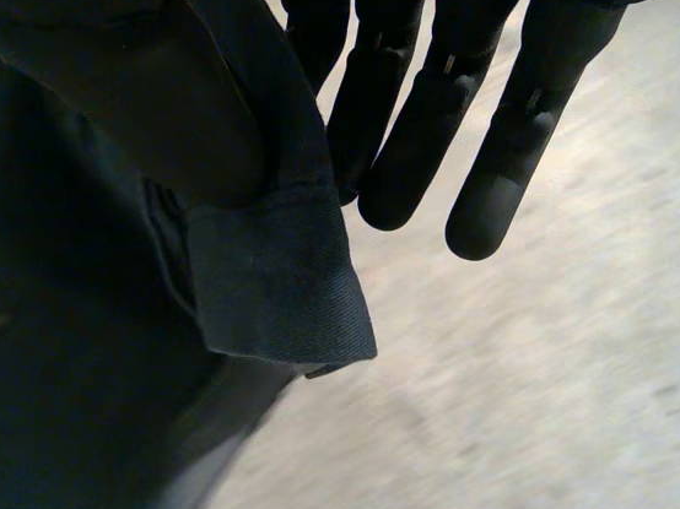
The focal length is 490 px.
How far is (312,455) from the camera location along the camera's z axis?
0.50 meters

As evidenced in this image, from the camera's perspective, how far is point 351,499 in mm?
491

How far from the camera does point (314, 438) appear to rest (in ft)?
1.64

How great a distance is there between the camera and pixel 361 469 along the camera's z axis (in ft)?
1.63

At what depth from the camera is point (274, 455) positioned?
496mm
